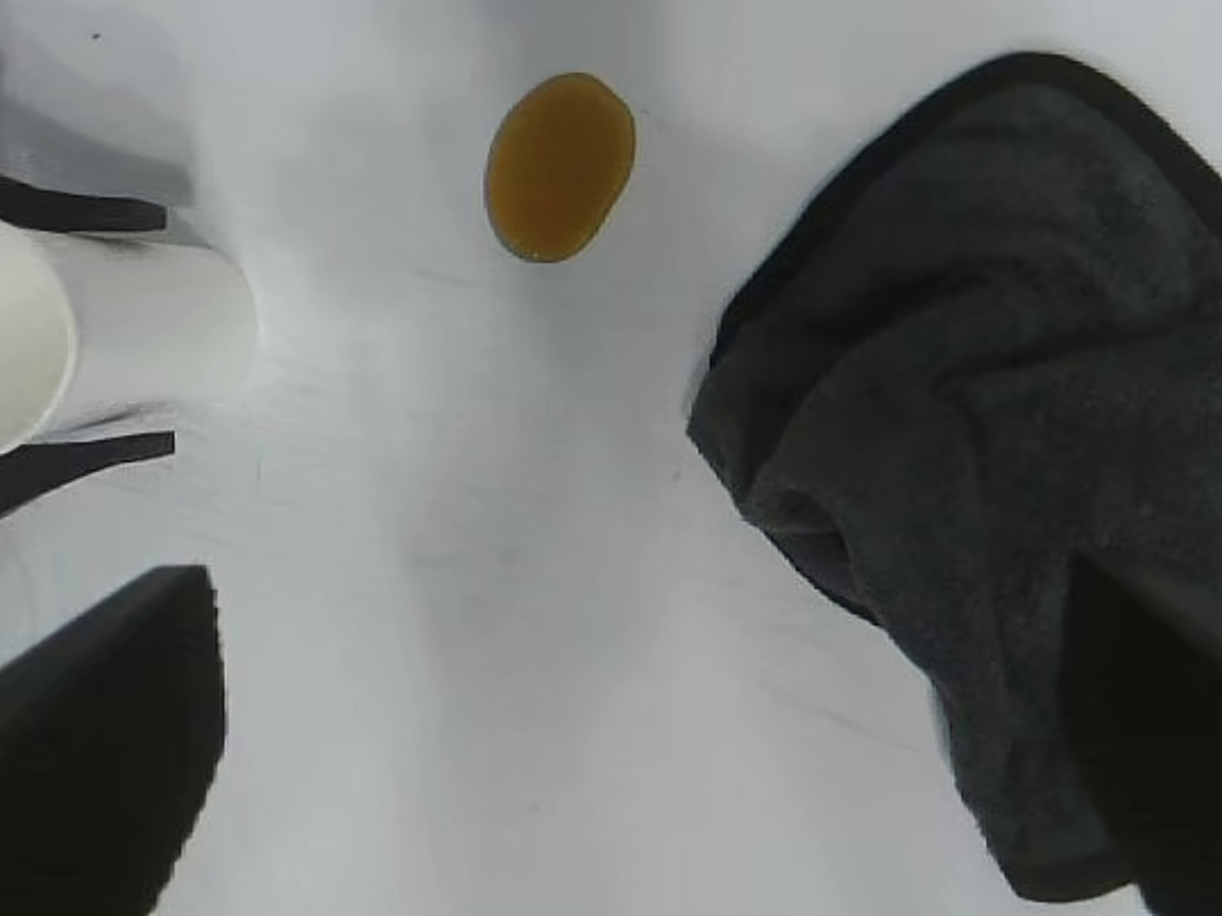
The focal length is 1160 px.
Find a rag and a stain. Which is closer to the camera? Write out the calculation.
Rag: at (1044, 397), depth ~ 26.6 cm
Stain: at (561, 166), depth ~ 32.4 cm
Depths: 26.6 < 32.4
Answer: rag
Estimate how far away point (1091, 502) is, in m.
0.261
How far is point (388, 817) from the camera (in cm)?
34.8
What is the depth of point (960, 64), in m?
0.283
